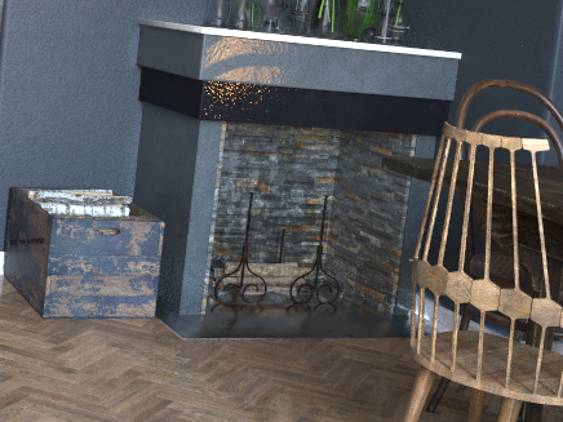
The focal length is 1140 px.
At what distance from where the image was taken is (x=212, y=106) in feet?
12.2

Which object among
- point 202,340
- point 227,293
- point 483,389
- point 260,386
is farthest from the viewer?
point 227,293

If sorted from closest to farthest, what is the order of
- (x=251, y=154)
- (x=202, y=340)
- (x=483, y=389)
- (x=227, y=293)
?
1. (x=483, y=389)
2. (x=202, y=340)
3. (x=227, y=293)
4. (x=251, y=154)

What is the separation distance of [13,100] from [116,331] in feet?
3.22

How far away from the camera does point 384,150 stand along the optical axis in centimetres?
431

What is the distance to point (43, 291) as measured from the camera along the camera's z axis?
11.9ft

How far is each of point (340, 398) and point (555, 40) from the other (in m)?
1.33

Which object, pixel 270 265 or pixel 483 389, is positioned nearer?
pixel 483 389

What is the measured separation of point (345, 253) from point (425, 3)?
101 cm

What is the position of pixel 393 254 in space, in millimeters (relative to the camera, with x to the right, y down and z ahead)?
(401, 156, 4244)

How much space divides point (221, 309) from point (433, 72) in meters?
1.11

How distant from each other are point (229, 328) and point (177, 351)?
1.13ft

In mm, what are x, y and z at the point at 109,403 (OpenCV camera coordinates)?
(-442, 492, 2948)

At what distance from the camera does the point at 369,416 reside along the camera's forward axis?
3134 millimetres

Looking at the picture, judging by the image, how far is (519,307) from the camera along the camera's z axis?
2.21m

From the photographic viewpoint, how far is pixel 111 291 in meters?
3.69

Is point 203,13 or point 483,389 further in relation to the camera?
point 203,13

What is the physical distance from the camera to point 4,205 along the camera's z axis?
13.4 feet

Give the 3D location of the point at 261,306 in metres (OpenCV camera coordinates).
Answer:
(-0.07, 0.34, 4.11)

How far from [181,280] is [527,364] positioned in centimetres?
166

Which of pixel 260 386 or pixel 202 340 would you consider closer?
pixel 260 386

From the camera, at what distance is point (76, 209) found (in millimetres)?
3759

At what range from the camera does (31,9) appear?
156 inches
